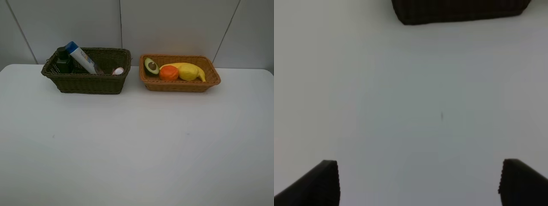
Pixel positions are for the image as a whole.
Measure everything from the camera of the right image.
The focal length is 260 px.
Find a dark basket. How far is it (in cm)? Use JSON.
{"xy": [460, 10], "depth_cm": 45.7}
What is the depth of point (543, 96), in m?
0.39
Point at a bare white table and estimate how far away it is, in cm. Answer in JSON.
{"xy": [403, 107], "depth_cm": 37.8}
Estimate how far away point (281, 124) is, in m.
0.37
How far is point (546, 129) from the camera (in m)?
0.36
